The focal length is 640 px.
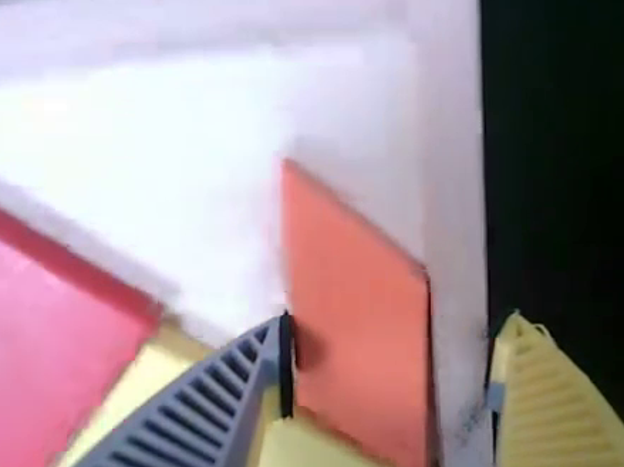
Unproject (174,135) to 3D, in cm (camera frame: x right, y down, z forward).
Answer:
(-2.4, -1.7, 11.4)

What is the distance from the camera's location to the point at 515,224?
0.12 metres

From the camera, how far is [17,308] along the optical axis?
0.400ft

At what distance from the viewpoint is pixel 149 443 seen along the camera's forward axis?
92mm

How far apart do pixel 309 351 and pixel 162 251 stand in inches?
1.38

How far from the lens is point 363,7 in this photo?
0.348 ft

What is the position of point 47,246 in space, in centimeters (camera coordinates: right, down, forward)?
(-4.9, 0.2, 12.1)

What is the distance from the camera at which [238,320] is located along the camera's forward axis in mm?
129

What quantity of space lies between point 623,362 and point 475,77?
67 millimetres

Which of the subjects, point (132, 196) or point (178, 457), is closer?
point (178, 457)

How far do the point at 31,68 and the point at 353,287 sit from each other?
0.07 m

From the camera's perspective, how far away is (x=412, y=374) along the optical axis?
131 mm

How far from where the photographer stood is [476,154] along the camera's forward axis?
11.6 cm

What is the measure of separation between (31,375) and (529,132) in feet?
0.34

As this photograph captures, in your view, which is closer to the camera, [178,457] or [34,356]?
[178,457]

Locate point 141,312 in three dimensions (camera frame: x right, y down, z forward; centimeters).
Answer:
(-3.2, 1.5, 12.3)

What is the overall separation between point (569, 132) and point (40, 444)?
120 mm

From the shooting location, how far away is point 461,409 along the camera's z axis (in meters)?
0.14

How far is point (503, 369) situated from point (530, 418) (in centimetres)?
1.3

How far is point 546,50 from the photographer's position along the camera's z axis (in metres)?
0.11
